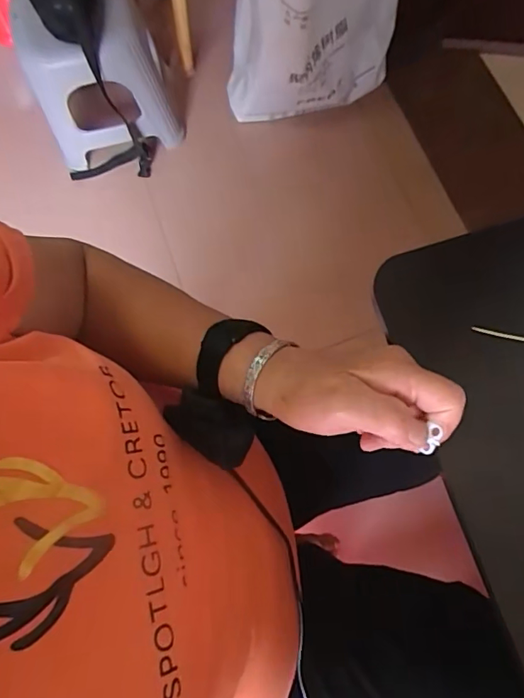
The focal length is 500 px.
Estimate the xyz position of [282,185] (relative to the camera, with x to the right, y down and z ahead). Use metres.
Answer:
(0.057, -0.424, 1.273)

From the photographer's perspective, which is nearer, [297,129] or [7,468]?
[7,468]

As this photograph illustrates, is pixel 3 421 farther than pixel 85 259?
No

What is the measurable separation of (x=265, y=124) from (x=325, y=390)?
121.0cm

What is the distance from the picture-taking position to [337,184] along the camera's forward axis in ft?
4.060

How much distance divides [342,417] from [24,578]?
0.539ft

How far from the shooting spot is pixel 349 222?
1243 millimetres

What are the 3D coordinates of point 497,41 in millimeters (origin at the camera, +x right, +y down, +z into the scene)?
(677, -880, 1360)

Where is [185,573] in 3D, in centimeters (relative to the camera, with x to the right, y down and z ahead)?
(-4.0, 12.2, 27.7)

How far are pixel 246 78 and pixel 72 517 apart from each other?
123.1 cm

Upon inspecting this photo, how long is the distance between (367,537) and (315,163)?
2.939ft

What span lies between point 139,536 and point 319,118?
1.286 meters

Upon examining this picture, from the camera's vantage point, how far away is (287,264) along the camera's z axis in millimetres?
1352

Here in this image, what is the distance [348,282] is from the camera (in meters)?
1.324

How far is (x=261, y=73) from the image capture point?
1.159 meters

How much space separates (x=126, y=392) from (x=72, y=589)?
0.337 feet

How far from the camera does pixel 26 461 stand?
238 millimetres

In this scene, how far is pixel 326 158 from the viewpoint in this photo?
49.45 inches

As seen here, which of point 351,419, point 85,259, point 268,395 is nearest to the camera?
point 351,419

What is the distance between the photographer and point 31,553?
0.222m

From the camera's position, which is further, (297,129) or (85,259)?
(297,129)

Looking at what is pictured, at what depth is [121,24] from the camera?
1.121m

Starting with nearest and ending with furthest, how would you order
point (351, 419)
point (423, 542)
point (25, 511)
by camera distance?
1. point (25, 511)
2. point (351, 419)
3. point (423, 542)
